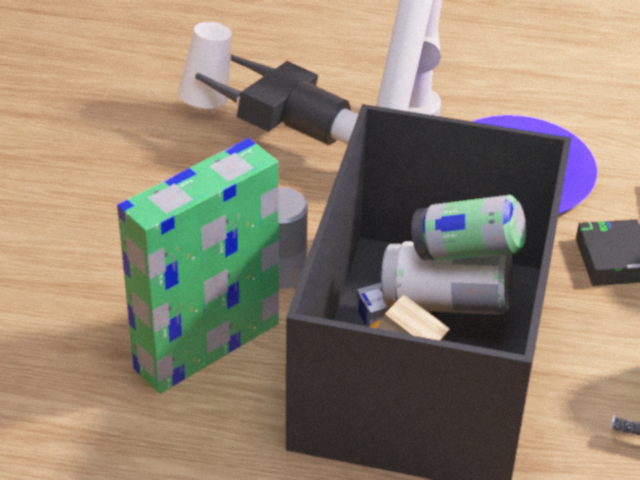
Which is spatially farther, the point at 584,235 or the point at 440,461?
the point at 584,235

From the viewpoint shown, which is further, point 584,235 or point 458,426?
point 584,235

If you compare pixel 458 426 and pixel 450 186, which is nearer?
pixel 458 426

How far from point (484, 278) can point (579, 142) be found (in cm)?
44.9

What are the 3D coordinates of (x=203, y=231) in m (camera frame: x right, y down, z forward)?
(-0.130, -0.009, 1.654)

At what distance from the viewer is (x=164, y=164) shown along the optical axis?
2.081m

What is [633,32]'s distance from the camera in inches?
92.07

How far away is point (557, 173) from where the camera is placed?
1823 millimetres

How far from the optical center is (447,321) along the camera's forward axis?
1.862 metres

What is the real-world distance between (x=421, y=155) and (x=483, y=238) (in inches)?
8.10

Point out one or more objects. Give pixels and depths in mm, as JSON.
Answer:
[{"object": "jar", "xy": [447, 281], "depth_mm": 1753}]

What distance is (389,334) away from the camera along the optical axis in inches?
60.81

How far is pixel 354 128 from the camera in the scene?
1796 millimetres

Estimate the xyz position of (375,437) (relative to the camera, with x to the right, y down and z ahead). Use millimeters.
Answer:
(62, 221, 1656)

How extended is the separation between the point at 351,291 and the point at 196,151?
0.354m

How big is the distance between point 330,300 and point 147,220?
11.73 inches

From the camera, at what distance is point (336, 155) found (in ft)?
6.898

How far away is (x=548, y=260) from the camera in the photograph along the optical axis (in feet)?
5.351
